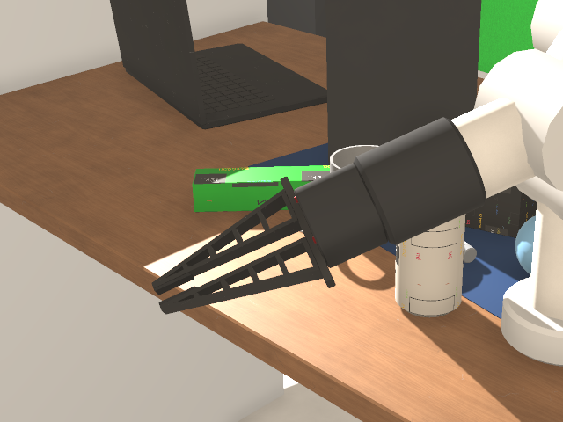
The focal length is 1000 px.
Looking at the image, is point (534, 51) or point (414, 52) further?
point (414, 52)

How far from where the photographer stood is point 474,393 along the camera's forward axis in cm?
82.8

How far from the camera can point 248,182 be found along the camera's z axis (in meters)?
1.135

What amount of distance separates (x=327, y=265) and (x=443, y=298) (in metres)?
0.225

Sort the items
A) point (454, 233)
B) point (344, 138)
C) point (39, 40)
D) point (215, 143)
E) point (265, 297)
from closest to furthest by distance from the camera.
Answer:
1. point (454, 233)
2. point (265, 297)
3. point (344, 138)
4. point (215, 143)
5. point (39, 40)

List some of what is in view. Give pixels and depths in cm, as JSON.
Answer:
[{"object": "laptop", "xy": [222, 69], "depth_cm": 159.0}]

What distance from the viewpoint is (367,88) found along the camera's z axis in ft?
3.894

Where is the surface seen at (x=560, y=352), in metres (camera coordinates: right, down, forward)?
(0.237, 0.121, 0.846)

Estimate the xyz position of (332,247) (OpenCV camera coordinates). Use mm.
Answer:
(36, 26, 701)

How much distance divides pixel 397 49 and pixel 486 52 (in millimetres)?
3188

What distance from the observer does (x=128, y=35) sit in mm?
1553

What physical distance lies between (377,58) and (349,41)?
0.127ft

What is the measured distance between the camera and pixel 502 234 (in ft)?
3.523

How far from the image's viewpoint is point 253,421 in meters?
2.191

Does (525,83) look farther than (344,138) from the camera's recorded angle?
No

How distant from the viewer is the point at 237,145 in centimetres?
133.4

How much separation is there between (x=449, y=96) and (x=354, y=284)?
1.005 ft

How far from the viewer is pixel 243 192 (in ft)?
3.741
